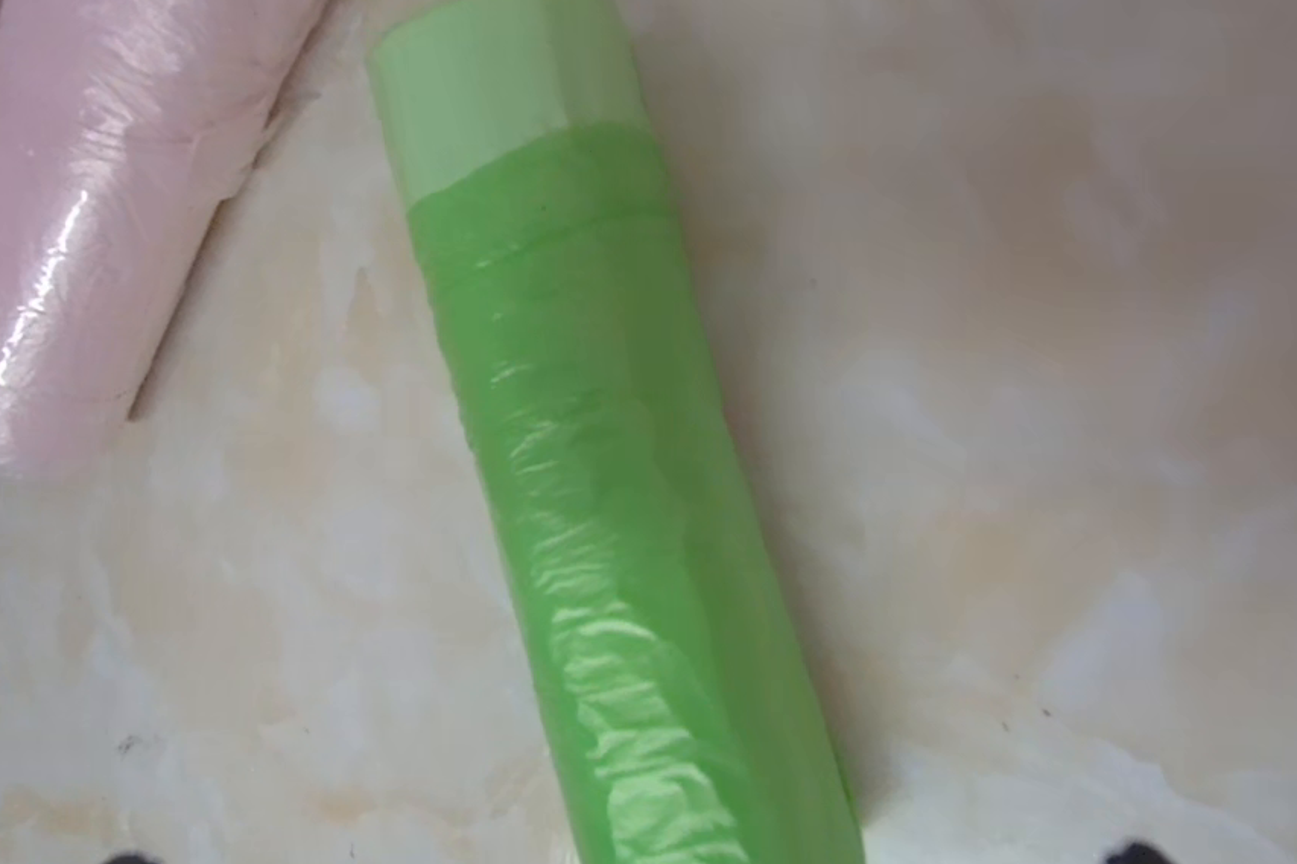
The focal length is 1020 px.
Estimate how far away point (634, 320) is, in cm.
16.1
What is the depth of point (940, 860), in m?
0.173
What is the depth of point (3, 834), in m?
0.284
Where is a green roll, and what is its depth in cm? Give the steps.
Pixel: (710, 811)
Edges: (494, 523), (735, 453)
Size in pixels = √((735 − 494)² + (523 − 453)²) = 251 px
Real size ≈ 4.0 cm
Depth = focal length × real size / size in pixels = 1020 × 4.0 / 251 = 16.3 cm
